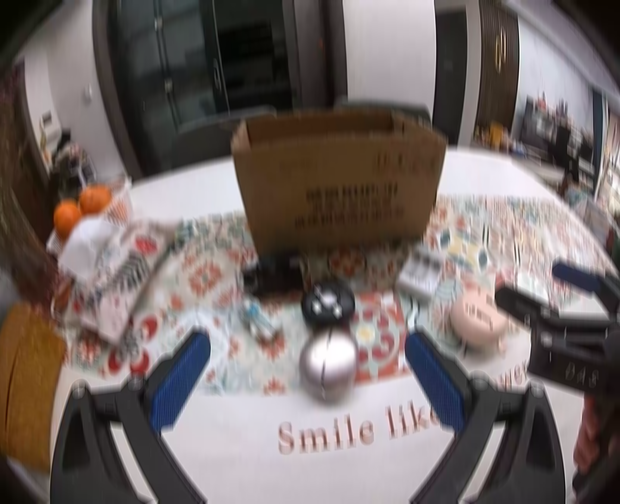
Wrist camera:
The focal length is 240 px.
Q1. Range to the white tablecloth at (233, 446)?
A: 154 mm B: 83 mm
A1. A

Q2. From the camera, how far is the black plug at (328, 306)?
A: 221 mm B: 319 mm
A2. A

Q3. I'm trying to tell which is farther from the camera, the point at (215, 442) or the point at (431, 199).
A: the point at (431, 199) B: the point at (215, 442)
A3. A

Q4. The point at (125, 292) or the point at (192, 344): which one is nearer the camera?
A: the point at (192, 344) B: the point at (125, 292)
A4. A

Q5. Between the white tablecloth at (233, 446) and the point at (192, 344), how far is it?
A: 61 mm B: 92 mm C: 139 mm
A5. C

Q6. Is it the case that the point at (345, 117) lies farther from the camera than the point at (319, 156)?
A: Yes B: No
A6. A

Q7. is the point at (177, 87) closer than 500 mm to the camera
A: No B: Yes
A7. A

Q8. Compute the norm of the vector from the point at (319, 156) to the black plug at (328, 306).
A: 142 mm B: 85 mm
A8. A

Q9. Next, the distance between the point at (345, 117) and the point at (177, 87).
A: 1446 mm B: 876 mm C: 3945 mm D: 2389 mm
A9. A

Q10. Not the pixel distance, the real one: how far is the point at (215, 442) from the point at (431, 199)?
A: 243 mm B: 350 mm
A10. B

